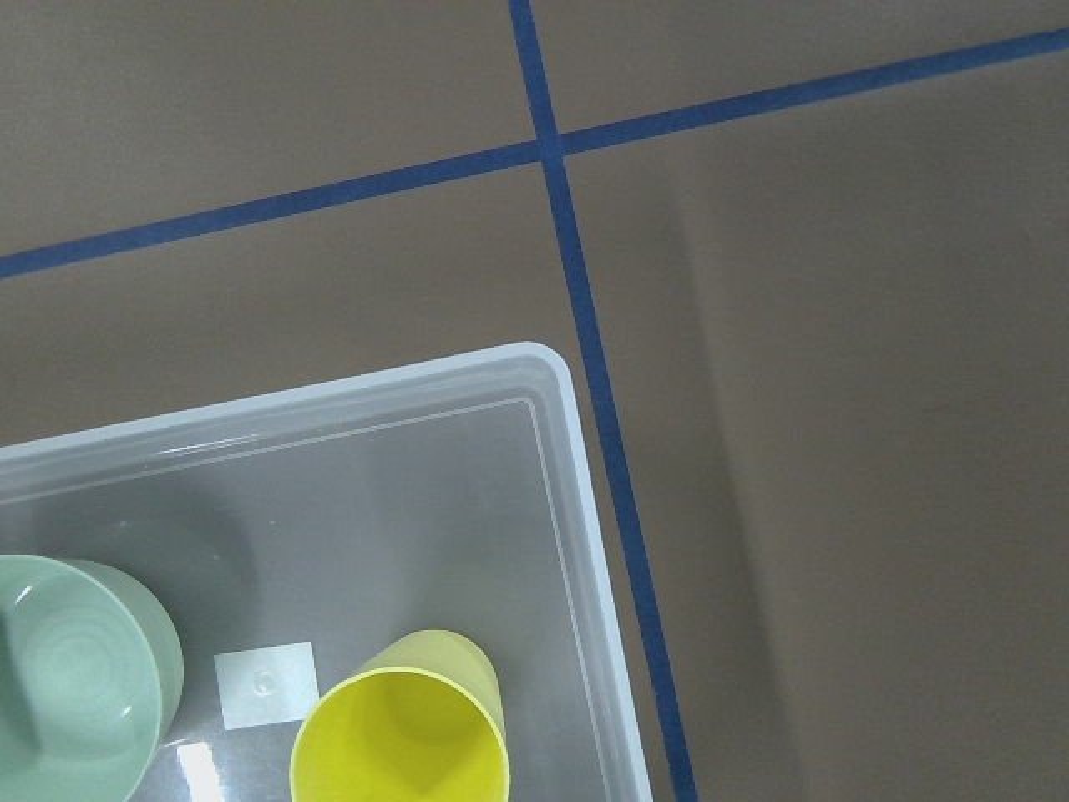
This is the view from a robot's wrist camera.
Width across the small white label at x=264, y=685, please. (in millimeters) 44 mm wide.
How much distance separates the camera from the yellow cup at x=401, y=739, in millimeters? Approximately 338 mm.
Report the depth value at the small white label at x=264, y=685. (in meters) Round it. It's 0.35 m away.
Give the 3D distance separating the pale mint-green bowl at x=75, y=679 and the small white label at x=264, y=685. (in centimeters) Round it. ~9 cm
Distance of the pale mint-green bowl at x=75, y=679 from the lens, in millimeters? I'd estimate 352 mm.
